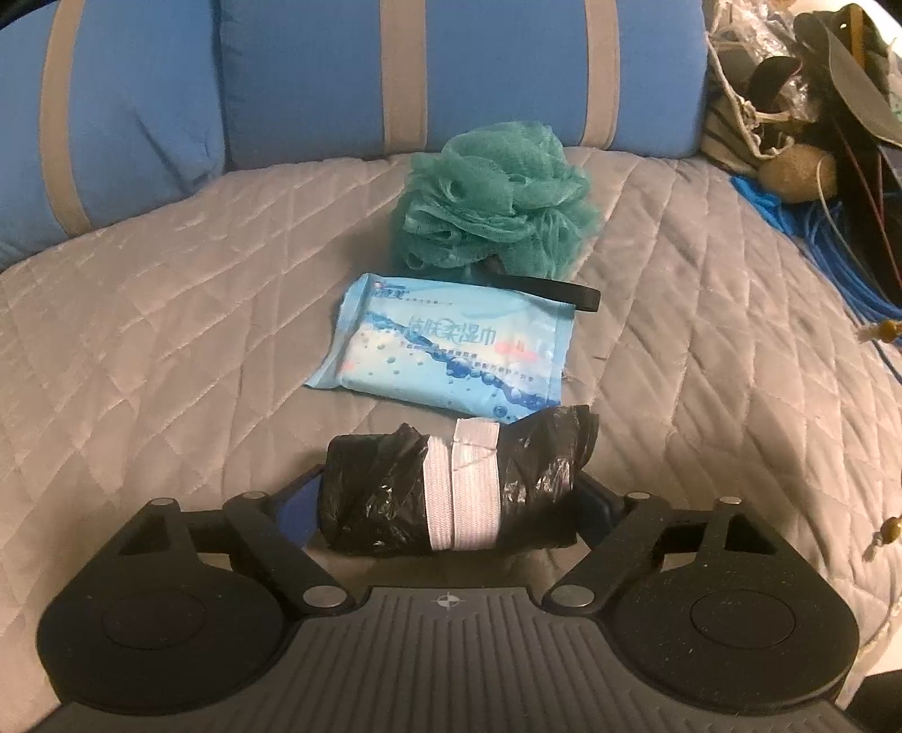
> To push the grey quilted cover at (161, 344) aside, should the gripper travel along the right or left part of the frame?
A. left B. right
A.
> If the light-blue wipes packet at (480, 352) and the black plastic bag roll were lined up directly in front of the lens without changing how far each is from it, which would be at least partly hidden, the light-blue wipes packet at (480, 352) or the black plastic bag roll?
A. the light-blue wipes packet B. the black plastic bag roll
A.
